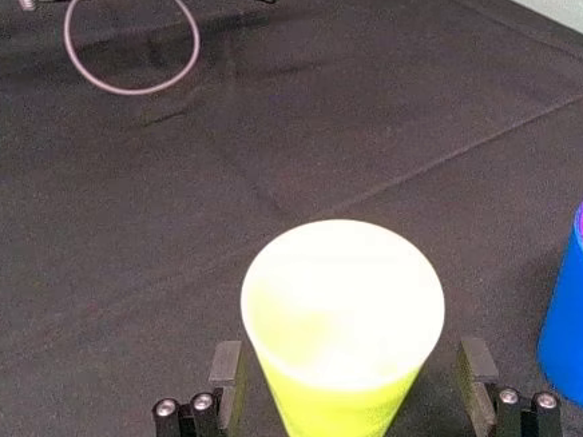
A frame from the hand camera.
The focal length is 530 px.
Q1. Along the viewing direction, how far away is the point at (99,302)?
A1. 10.6 in

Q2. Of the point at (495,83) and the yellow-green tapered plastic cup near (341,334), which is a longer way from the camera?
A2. the point at (495,83)

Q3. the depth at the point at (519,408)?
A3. 5.9 in

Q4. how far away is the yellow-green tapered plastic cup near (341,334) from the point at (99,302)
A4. 5.2 in

